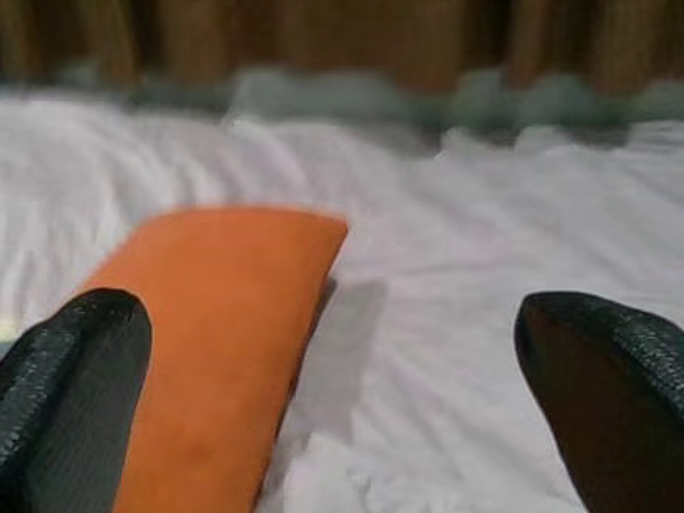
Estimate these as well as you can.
[INFO] estimated 3D distance, point x=78, y=278 to point x=418, y=131 (centimeters): 58.5
[INFO] point x=102, y=186 range from camera (centimeters): 87.5
[INFO] distance camera to point x=78, y=278 (centimeters): 68.8
[INFO] estimated 3D distance, point x=102, y=186 to point x=28, y=122 (centimeters): 31.0
[INFO] measured distance point x=208, y=14 to point x=444, y=209 (centimeters): 49.2
[INFO] distance to point x=418, y=131 minus distance to point x=444, y=209 (centimeters): 21.6
[INFO] depth of point x=28, y=122 (centimeters): 106.7
[INFO] point x=212, y=137 distance to camera (centimeters): 102.0
